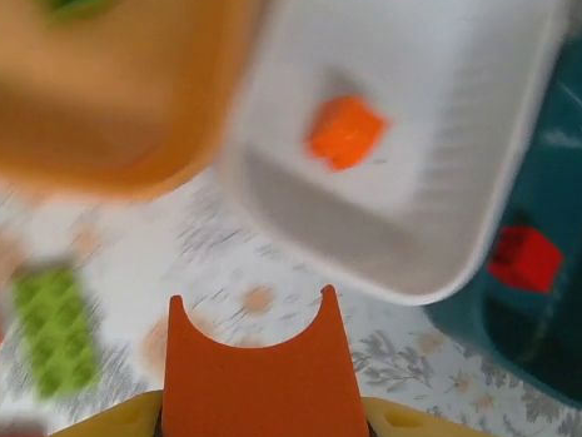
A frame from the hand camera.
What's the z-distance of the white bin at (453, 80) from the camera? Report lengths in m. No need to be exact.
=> 0.34
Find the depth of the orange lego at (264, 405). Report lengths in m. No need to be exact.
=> 0.07
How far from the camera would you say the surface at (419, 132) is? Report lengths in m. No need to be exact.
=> 0.34
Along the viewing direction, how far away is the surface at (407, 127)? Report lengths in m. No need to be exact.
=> 0.34
